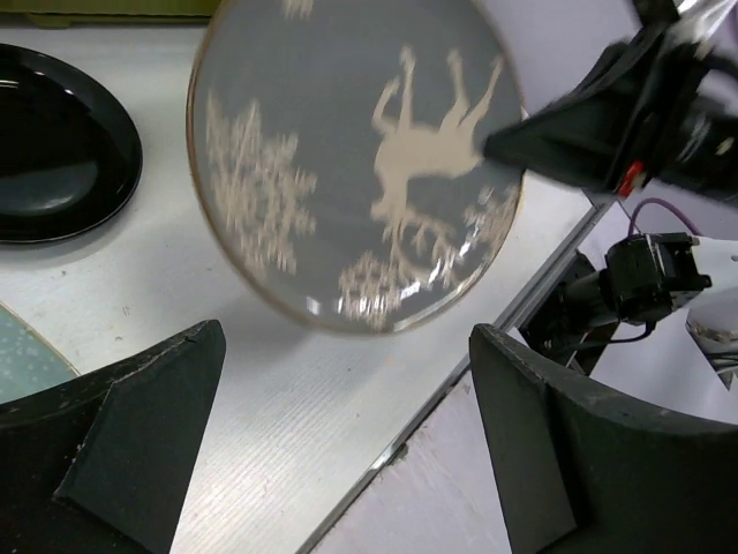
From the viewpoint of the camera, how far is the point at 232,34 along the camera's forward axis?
20.6cm

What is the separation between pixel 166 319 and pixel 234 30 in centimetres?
19.7

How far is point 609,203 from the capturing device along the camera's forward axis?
73.8 centimetres

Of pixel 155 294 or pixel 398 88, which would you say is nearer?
pixel 398 88

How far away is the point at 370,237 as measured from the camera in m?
0.263

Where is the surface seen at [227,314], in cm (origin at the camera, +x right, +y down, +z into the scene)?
(-10.0, 2.5, 34.2)

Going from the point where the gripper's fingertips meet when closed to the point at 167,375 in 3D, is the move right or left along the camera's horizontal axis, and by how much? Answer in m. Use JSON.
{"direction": "left", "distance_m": 0.042}

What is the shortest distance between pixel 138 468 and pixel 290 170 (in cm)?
17.1

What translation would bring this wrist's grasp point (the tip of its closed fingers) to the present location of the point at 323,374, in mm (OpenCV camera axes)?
(-24, 58, 217)

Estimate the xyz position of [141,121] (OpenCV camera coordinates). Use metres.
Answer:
(-0.175, -0.128, 0.359)

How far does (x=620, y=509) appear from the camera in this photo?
64mm

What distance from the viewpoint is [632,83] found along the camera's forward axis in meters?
0.271

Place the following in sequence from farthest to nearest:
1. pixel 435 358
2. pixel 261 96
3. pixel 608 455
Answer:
pixel 435 358, pixel 261 96, pixel 608 455

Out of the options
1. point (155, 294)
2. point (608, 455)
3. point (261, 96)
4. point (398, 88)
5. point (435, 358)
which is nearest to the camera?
point (608, 455)

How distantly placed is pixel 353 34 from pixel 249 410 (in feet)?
0.828

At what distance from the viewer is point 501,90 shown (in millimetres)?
284

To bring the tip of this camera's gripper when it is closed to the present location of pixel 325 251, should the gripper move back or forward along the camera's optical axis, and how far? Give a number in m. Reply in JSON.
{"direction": "forward", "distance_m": 0.100}

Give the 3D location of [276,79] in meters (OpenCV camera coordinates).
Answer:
(-0.042, -0.100, 0.224)

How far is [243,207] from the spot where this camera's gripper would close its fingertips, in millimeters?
105

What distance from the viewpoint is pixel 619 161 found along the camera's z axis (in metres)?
0.280

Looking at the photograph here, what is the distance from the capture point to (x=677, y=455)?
0.051 metres

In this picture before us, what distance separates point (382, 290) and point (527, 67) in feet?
2.082

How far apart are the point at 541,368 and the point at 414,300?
173 millimetres

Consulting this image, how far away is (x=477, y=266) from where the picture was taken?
29.7 centimetres

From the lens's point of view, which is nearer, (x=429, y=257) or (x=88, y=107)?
(x=429, y=257)

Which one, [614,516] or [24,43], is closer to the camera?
[614,516]

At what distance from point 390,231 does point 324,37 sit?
4.28 inches
